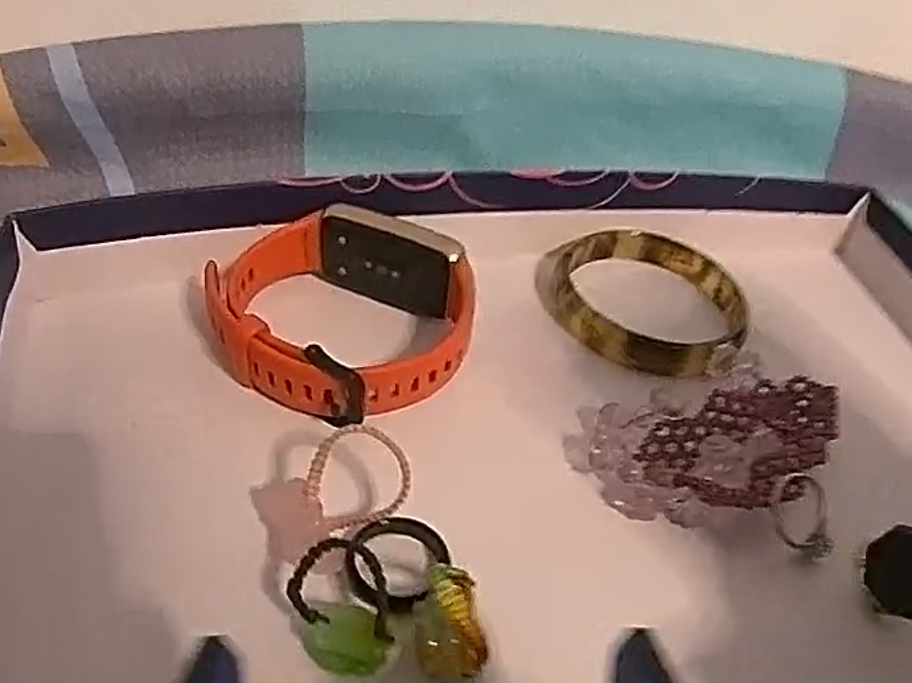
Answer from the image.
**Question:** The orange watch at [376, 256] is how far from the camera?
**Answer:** about 21.7 centimetres

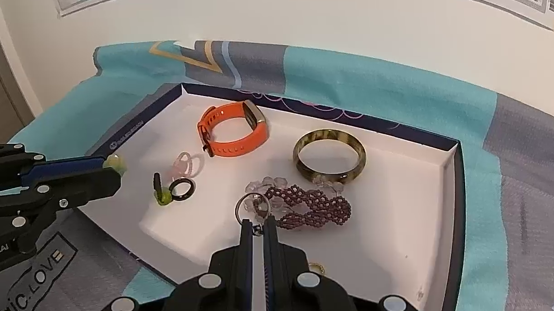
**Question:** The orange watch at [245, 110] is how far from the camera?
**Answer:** about 27.1 centimetres

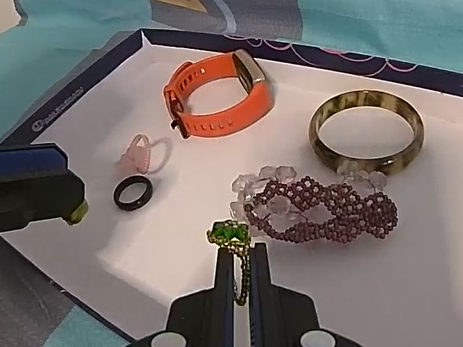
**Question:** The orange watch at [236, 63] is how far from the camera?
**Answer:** about 27.4 centimetres

